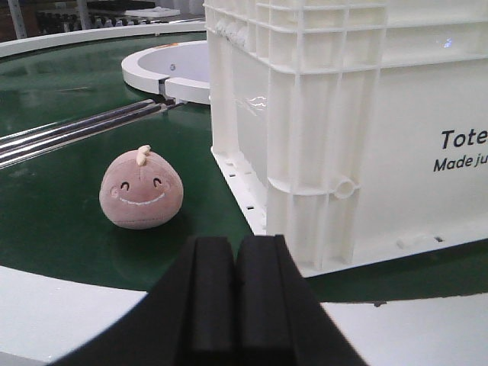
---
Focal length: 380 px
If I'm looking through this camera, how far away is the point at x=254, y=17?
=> I'd say 301mm.
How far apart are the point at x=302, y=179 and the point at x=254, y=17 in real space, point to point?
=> Best guess: 134mm.
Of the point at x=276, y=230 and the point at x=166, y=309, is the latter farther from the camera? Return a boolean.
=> False
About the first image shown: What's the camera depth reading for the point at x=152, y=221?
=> About 364mm.
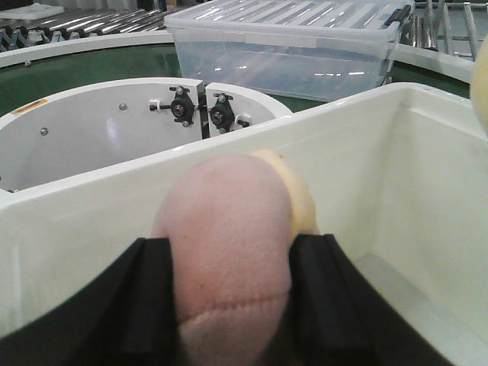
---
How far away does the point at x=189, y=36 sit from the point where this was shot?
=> 1012mm from the camera.
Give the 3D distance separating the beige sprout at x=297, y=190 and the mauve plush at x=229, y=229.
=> ~30mm
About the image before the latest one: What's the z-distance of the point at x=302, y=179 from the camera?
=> 285mm, roughly.
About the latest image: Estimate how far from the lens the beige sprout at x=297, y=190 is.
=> Somewhere near 119mm.
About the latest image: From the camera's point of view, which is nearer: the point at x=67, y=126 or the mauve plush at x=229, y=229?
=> That would be the mauve plush at x=229, y=229.
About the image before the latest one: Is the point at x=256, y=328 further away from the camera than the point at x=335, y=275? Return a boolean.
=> False
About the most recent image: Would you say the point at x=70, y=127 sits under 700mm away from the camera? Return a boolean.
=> False
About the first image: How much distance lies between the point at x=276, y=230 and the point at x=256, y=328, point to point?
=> It comes to 239mm.
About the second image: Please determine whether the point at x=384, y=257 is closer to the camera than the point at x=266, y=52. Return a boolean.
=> True
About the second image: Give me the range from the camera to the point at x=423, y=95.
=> Roughly 367mm from the viewpoint.
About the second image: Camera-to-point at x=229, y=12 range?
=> Around 1072mm.
